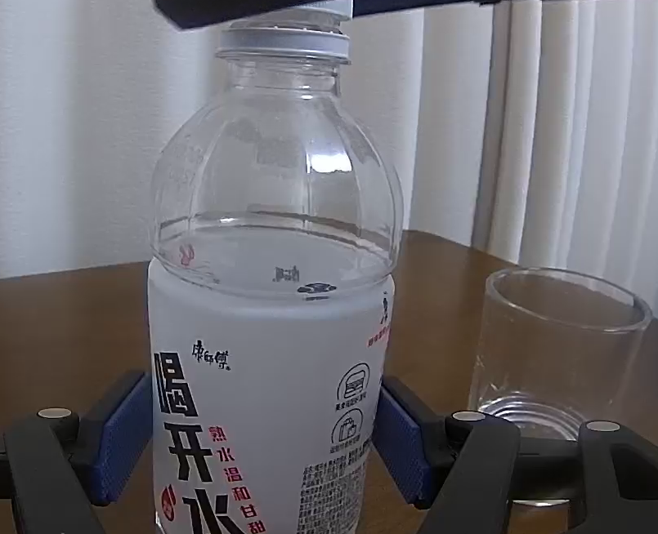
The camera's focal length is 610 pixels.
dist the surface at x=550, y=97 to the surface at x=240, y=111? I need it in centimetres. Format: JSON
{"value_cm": 62.4}
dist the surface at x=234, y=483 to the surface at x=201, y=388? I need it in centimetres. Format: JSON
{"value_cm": 2.3}
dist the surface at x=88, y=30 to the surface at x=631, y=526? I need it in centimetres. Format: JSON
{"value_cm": 49.8}
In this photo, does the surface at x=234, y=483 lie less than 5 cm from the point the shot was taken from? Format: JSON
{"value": false}
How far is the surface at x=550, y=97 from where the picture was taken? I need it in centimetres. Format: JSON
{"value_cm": 65.2}
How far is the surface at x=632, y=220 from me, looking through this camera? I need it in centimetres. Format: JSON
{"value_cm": 87.4}
